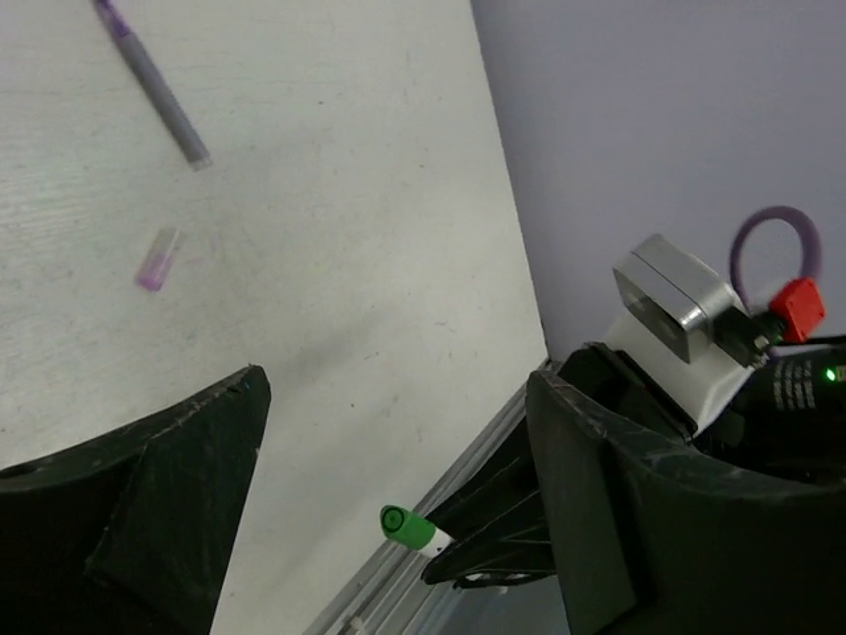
- If the gripper moves 30 centimeters in the direction it points, is it still short of the loose purple cap near x=157, y=258, or not?
= No.
- How far does the green cap near x=406, y=528 sit to either side of the jaws? Use centimetres. Positive means right.
= 0.3
- What lateral offset separates the purple-ended pen from the gripper's fingertips? Use centimetres. Positive means right.
= -15.0
- Should the end effector go left or right so it's aligned with the loose purple cap near x=157, y=258?
= left
